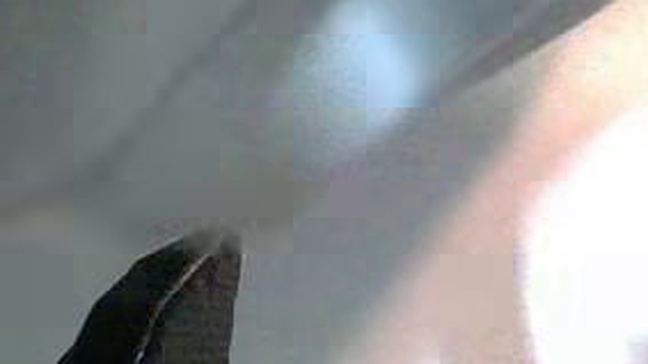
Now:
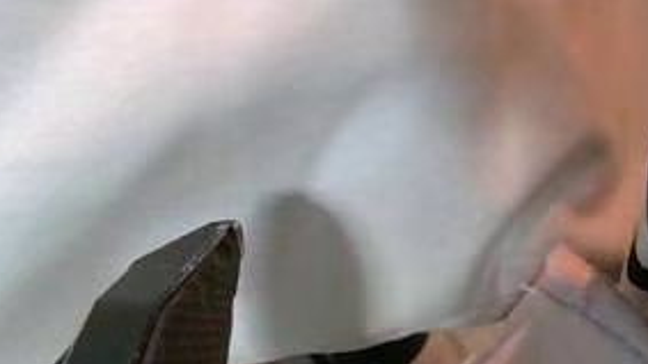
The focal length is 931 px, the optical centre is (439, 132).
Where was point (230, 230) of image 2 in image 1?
on the gripper
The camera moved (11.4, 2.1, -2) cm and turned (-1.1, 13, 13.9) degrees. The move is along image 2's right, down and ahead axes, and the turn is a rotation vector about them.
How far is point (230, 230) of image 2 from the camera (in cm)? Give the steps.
In image 1: it moves with the camera, so can't triangulate
Depth ≈ 10.2 cm
